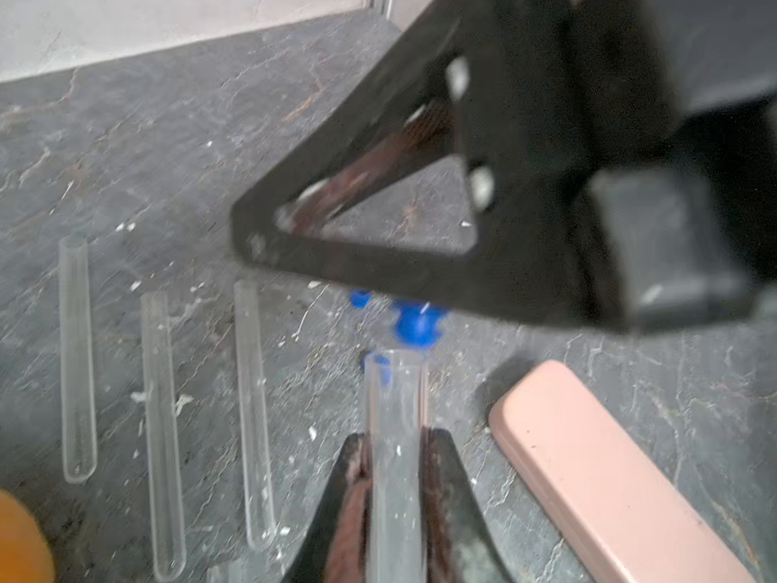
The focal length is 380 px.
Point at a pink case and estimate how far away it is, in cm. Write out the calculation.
Position in the image: (641, 539)
Edge pixels: (573, 549), (661, 472)
Span in the image = √((661 - 573)² + (549 - 472)²) = 117 px
Real span ≈ 7.3 cm
Depth = focal length × real span / span in the image = 380 × 7.3 / 117 = 23.7 cm
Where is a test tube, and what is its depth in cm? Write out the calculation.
Position in the image: (76, 360)
Edge pixels: (75, 235), (79, 483)
Span in the image = √((79 - 75)² + (483 - 235)²) = 248 px
Real span ≈ 15.7 cm
Depth = focal length × real span / span in the image = 380 × 15.7 / 248 = 24.1 cm
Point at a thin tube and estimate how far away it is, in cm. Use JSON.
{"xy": [248, 332], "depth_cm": 26.5}
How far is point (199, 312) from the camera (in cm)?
27.0
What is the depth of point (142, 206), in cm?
31.0
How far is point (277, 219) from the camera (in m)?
0.097
